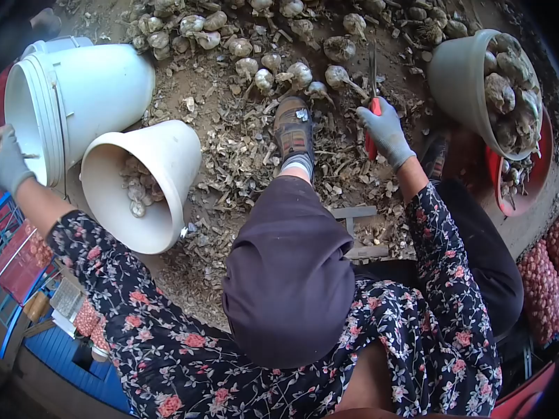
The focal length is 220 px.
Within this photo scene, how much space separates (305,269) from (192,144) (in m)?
0.49

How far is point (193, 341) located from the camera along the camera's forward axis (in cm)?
19.3

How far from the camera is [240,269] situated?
17.3 centimetres

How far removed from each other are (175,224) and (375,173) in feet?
1.69

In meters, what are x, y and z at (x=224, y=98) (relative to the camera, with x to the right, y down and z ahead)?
(-0.128, -0.271, 0.461)

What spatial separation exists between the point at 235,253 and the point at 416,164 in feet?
1.00

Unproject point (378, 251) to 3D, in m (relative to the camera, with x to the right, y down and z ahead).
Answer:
(0.238, 0.097, 0.467)

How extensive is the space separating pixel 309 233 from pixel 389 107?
0.29 meters

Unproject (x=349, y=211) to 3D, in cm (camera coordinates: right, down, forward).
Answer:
(20.4, 0.5, 60.8)

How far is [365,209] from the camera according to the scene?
0.60 m

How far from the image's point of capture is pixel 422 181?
0.29 m

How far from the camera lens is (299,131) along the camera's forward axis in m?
0.46

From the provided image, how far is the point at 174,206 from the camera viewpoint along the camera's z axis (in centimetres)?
37.2

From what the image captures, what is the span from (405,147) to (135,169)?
62.4 centimetres

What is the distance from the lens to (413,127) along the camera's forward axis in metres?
0.44

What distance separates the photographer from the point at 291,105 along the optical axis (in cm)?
44.6

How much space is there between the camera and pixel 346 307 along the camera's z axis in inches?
6.32

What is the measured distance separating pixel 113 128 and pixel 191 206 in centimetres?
38.4
